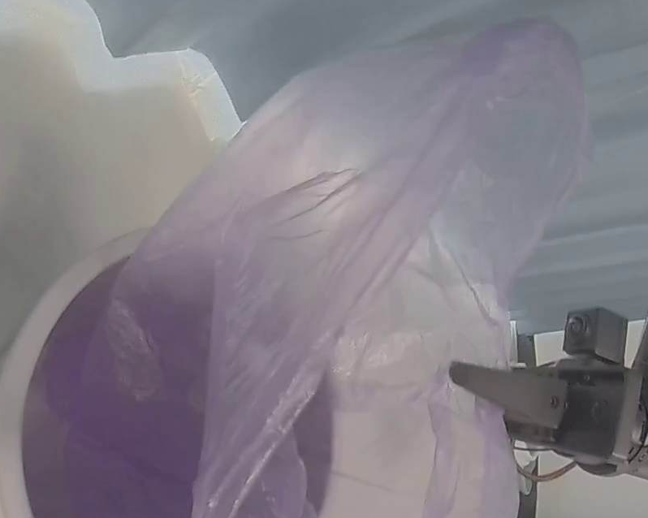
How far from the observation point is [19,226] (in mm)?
347

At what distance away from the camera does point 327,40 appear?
539 mm

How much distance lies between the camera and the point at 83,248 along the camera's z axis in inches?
15.73

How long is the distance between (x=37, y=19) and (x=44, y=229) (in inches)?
11.38

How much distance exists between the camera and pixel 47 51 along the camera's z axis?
0.429 meters

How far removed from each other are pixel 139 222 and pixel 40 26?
0.283 meters

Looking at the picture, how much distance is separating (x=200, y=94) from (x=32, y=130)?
28.6cm

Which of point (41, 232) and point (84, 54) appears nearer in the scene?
point (41, 232)

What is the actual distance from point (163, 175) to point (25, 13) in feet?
0.897

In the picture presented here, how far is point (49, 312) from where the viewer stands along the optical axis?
0.141 metres

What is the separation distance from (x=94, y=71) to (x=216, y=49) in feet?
0.582

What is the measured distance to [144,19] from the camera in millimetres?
435

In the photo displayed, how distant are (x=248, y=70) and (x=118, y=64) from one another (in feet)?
0.576

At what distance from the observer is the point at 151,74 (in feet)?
1.824

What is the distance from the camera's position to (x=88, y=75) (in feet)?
1.534

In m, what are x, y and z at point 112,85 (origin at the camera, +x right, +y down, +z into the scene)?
(-0.249, -0.236, 0.495)

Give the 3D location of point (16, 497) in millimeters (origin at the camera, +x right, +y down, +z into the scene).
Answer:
(-105, 80, 103)

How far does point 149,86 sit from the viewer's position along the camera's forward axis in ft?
1.792

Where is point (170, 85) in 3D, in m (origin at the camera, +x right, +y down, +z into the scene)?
(-0.201, -0.258, 0.581)
